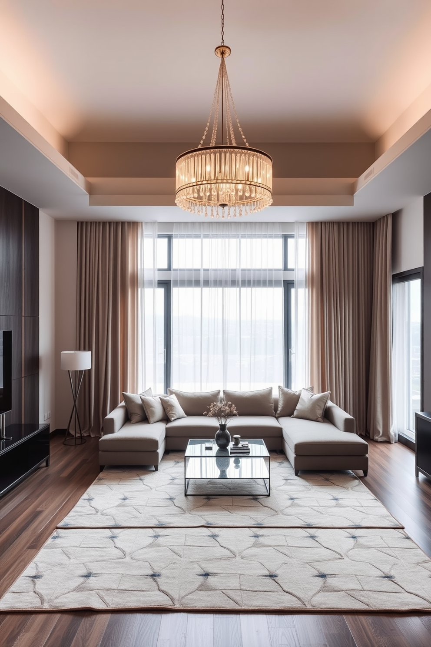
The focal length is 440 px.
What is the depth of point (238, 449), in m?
4.160
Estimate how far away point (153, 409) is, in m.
5.160
